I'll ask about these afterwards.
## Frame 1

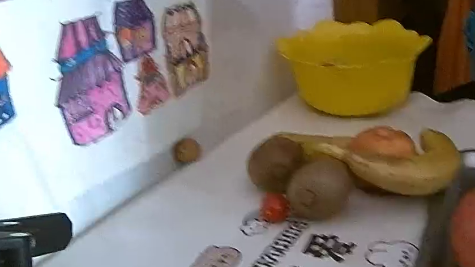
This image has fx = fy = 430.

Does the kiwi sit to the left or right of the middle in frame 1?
right
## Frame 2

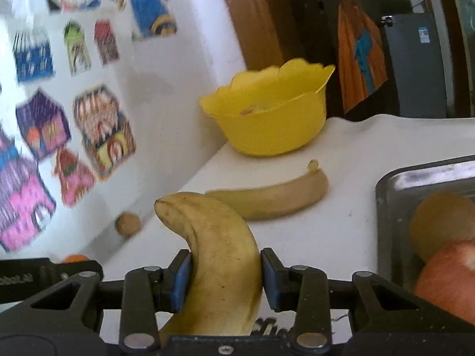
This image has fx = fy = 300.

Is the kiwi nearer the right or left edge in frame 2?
right
